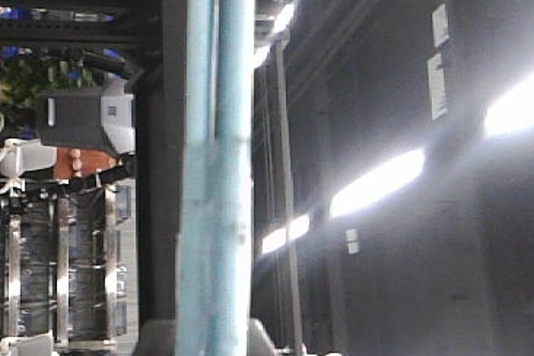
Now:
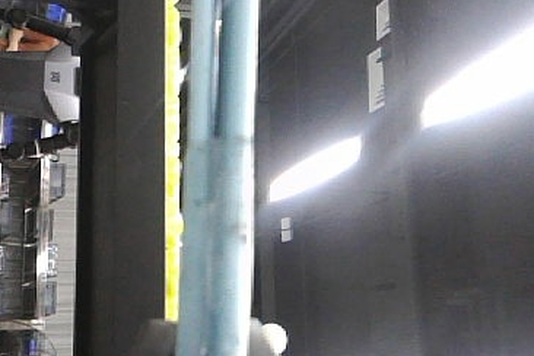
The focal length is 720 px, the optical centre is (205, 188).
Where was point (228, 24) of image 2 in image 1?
moved
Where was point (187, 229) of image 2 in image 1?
moved
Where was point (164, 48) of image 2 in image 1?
hidden
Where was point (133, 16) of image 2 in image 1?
[178, 61]
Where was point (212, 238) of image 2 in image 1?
moved
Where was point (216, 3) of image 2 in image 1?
moved
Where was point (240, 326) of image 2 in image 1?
on the gripper
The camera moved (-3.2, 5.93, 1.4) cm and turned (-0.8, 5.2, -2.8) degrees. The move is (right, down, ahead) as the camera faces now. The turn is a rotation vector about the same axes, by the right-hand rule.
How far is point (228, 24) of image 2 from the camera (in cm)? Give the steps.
In image 1: it moved, so can't triangulate
Estimated depth ≈ 9.6 cm
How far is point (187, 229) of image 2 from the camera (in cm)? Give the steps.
In image 1: it moved, so can't triangulate
Estimated depth ≈ 10.3 cm
